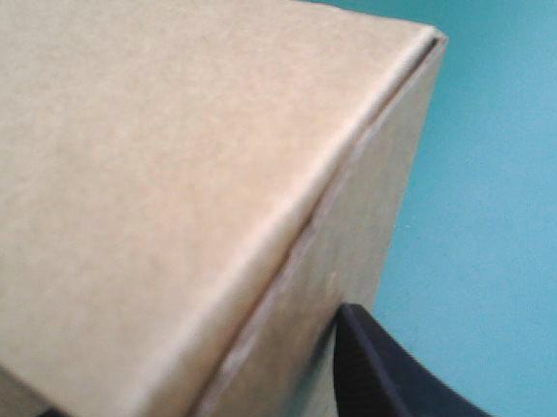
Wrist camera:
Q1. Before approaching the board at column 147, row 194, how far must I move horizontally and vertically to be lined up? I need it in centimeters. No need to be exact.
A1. 2 to the left, then 5 up

